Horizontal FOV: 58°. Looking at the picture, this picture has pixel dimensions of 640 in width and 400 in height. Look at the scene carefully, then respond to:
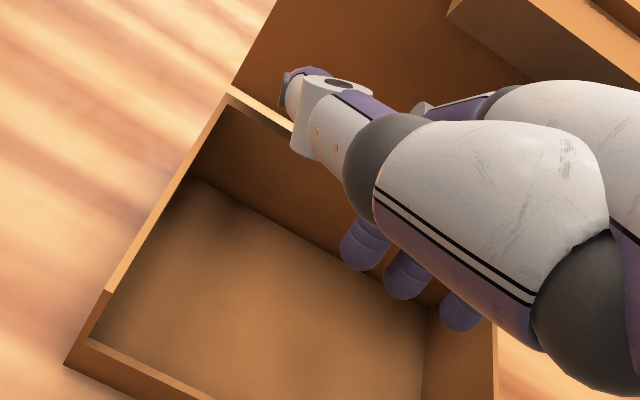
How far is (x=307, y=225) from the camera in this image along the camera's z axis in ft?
1.004

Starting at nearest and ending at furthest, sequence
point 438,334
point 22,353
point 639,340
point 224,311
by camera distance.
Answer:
point 639,340 → point 22,353 → point 224,311 → point 438,334

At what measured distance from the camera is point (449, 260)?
0.306ft

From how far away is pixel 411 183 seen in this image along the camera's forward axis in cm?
10.1

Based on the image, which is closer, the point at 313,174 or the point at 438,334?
the point at 313,174

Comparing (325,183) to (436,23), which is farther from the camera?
(325,183)

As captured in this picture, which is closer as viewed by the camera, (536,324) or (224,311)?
(536,324)

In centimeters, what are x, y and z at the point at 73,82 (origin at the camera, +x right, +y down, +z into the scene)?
(-13.0, -6.2, 30.6)

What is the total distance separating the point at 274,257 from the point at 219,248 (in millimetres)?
30

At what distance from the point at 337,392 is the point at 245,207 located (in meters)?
0.104

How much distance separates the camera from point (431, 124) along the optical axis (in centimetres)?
10.9

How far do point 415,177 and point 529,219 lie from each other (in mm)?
24

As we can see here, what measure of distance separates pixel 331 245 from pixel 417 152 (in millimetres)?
212

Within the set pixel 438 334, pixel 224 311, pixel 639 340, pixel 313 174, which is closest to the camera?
pixel 639 340

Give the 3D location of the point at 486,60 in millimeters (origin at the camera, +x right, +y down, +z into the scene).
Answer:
(57, -48, 200)

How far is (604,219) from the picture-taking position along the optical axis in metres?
0.077

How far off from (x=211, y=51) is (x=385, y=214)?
30.6 cm

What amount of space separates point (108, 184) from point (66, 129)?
0.119ft

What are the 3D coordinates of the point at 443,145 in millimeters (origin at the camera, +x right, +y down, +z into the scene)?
(21, -9, 100)

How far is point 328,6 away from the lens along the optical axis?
206mm

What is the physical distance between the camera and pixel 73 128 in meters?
0.288

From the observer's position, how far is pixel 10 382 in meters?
0.207

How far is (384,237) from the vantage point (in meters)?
0.193
